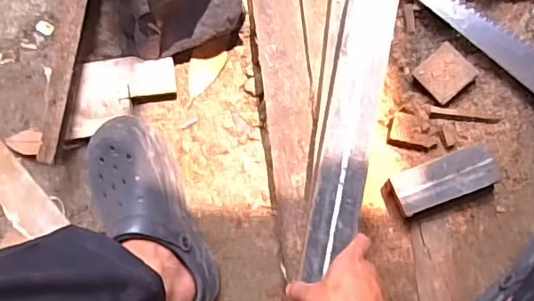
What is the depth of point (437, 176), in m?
0.681
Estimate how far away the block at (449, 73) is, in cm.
71.9
